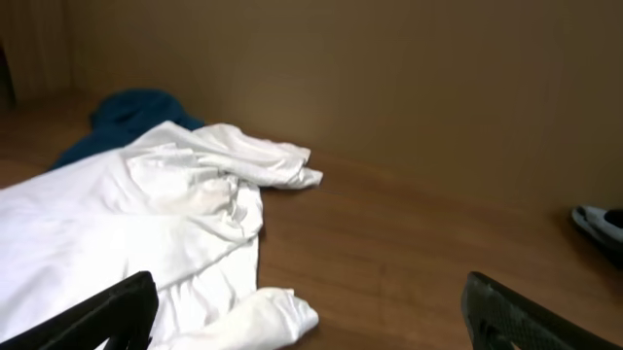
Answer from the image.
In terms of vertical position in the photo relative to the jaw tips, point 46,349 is further down.
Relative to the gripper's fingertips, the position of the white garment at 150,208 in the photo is higher.
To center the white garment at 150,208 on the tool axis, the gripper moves 18.2 cm left and 11.7 cm down.
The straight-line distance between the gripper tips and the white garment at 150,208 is 31.5 cm.
